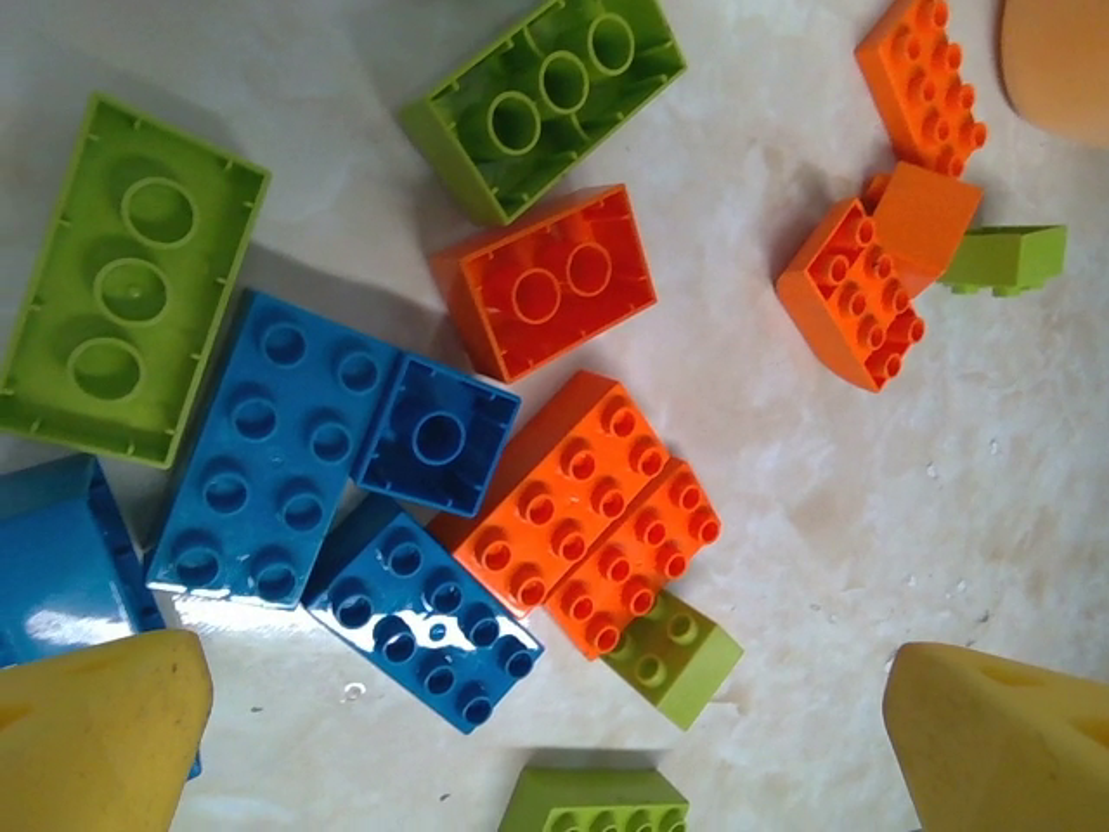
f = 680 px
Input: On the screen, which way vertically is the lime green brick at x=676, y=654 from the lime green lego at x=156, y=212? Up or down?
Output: down
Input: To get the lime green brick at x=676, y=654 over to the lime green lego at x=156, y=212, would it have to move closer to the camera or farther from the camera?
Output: closer
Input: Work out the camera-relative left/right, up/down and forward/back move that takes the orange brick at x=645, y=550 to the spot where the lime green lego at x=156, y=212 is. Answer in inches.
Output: left by 4 in, up by 3 in, back by 3 in
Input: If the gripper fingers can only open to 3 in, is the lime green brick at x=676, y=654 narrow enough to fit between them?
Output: yes
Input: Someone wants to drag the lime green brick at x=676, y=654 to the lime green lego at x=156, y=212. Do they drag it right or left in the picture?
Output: left
